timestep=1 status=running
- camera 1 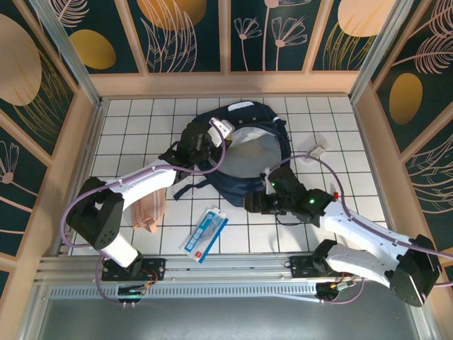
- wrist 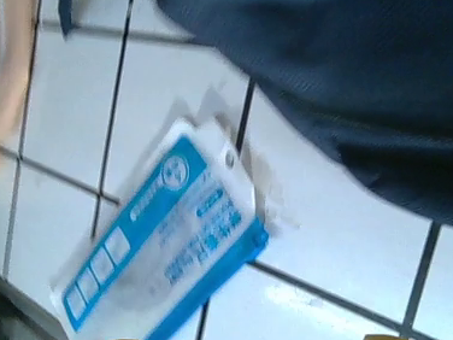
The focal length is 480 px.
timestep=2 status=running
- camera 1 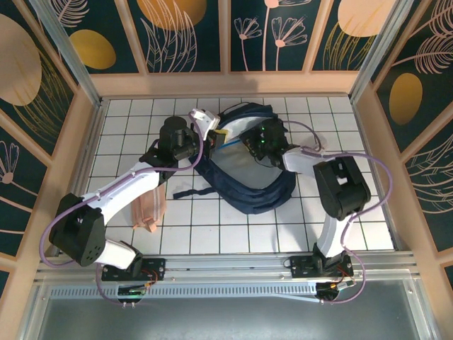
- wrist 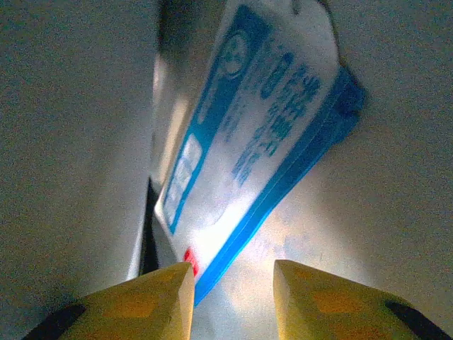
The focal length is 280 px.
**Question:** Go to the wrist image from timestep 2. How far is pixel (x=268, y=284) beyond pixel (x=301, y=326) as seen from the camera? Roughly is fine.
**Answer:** Around 3in, I think.

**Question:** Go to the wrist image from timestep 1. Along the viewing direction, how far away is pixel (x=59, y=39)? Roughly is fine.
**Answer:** Somewhere near 13in.

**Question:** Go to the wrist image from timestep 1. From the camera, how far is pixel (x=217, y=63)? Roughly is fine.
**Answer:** Depth: 10in.

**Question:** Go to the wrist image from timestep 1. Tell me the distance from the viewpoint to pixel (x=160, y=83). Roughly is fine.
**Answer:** The camera is 11in from pixel (x=160, y=83).

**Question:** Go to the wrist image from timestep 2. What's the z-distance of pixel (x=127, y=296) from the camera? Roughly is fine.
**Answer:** The depth is 3in.

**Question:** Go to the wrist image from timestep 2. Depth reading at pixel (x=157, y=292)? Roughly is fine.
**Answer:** Close to 3in.

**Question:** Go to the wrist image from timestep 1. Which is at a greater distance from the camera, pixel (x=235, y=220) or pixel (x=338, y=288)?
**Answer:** It would be pixel (x=235, y=220).

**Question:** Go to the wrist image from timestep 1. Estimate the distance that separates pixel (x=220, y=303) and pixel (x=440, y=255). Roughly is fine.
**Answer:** ~4in

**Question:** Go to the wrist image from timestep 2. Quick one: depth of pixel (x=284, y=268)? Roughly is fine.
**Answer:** Roughly 3in.

